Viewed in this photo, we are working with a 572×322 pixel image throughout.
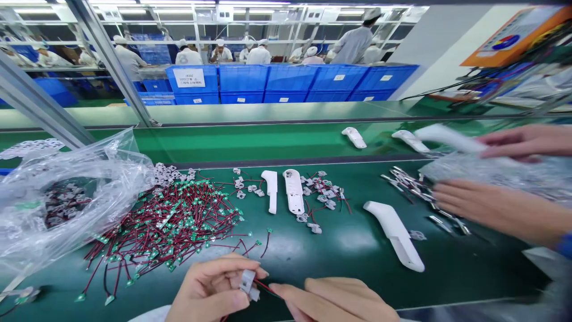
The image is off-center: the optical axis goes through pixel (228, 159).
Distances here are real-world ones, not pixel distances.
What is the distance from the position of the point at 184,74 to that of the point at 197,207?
5.641 ft

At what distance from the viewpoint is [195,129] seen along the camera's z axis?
658 millimetres

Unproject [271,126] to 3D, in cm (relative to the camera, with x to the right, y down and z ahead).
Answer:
(20.5, -20.5, 66.6)

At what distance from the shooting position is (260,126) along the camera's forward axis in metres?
0.654

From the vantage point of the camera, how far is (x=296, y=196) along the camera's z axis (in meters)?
0.323

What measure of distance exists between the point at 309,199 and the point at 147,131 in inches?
29.48

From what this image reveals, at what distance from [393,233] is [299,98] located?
6.569 feet

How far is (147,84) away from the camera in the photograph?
240.6 centimetres

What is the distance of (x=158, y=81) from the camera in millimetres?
2399

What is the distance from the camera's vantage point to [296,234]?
0.277 m

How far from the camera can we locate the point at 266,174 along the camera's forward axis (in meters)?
0.371

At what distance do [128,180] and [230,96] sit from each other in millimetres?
1723

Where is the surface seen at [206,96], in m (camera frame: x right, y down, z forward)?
(-0.264, -0.973, 1.650)

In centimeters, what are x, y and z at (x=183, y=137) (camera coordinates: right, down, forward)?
(-22.3, -14.0, 69.7)

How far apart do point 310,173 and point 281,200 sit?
6.05 inches

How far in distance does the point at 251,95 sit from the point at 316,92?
0.816 m

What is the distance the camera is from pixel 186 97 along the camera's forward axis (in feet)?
5.383

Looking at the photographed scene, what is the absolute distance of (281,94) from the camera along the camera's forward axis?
169.5cm
